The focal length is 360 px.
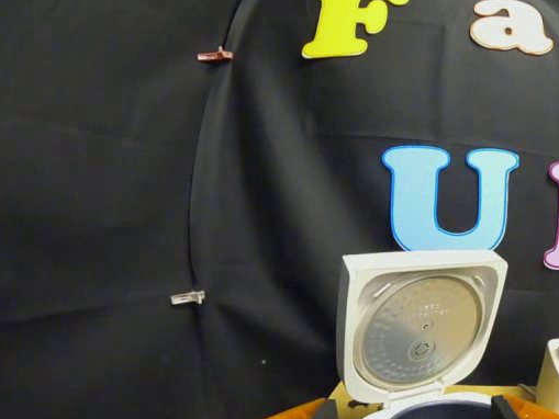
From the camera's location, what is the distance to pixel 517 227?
0.668 m

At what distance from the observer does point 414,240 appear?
766 millimetres

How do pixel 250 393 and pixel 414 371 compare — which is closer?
pixel 414 371

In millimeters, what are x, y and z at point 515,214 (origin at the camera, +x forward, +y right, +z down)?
(672, 535, 3)

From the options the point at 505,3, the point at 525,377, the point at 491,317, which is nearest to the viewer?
the point at 491,317

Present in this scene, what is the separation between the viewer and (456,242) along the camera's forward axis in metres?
0.726

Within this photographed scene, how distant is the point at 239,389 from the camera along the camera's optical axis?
0.897m

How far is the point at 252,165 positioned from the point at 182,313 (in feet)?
1.535

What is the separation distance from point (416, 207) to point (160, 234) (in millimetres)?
618

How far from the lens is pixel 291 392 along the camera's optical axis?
875mm

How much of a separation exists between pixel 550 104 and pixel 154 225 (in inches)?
40.28

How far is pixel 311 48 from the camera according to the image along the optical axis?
90.8 cm

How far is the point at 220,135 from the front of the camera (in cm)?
96.0

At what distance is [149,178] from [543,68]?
1.025 metres

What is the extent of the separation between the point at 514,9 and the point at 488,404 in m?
1.106

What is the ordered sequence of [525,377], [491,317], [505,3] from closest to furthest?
[491,317]
[525,377]
[505,3]

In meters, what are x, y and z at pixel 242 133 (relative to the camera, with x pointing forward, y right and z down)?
(0.951, -0.113, -0.234)

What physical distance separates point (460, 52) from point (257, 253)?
0.804m

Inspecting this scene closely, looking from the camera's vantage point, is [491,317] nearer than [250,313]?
Yes

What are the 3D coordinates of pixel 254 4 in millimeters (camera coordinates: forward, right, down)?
(999, -156, -765)

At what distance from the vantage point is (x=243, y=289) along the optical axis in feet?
2.995

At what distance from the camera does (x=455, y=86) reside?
75.1cm

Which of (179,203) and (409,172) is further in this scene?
(179,203)
